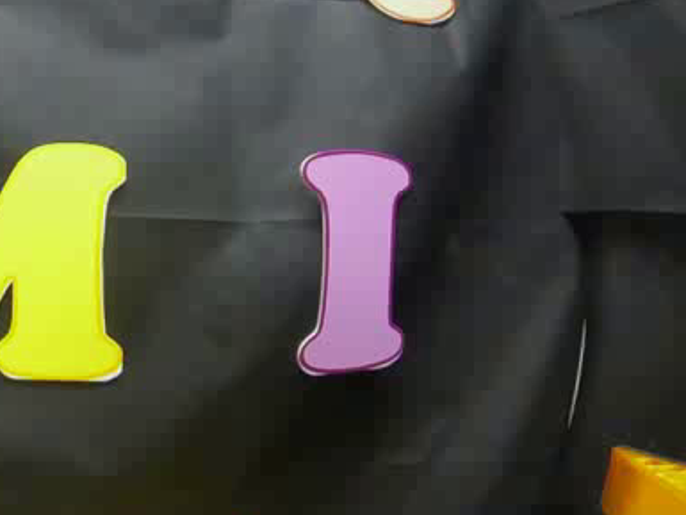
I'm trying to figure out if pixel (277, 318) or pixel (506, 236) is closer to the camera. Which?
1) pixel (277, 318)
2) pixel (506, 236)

1)

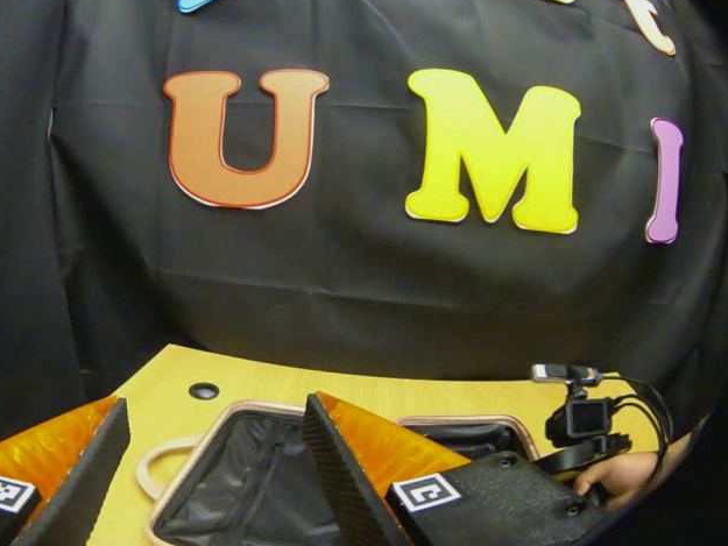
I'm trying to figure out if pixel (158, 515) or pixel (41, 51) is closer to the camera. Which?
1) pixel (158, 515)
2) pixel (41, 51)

1)

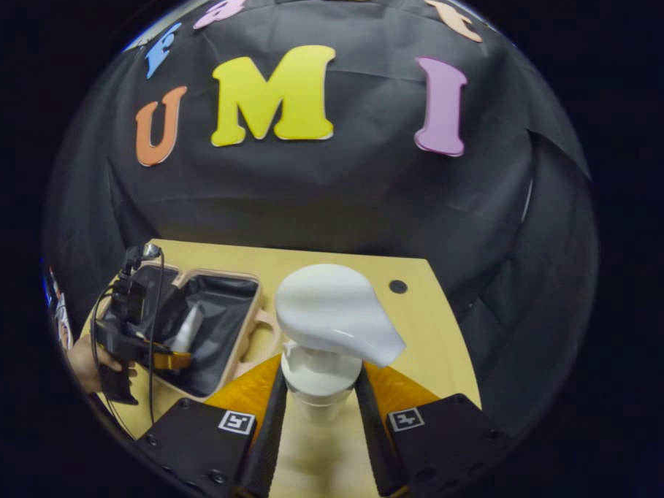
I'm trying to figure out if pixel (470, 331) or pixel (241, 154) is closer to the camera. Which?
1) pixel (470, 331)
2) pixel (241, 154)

2)

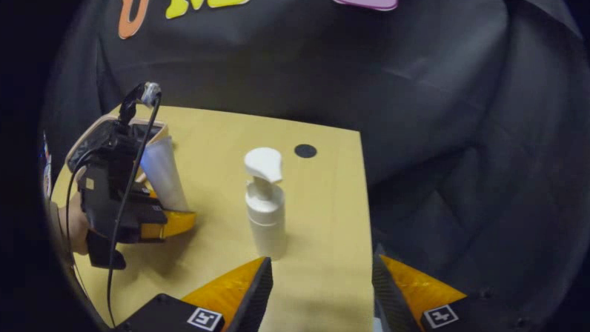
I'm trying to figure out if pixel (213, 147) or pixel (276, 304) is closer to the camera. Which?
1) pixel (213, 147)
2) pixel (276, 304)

2)

